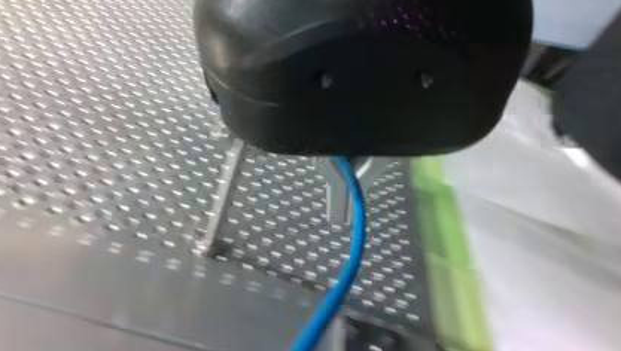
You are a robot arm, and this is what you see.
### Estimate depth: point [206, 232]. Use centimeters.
35.4 centimeters

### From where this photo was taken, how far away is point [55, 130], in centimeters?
37.6 centimeters

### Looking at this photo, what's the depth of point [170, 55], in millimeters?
512 millimeters

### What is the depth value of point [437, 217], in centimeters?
47.1 centimeters

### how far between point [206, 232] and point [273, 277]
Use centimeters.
6.3 centimeters

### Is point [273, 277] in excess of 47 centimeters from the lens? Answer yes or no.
no

